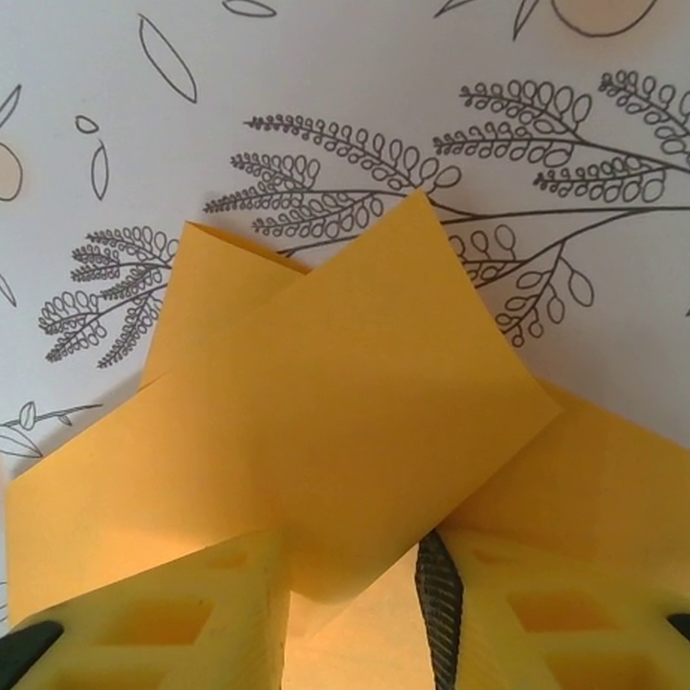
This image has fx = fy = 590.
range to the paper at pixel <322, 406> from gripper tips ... 27 mm
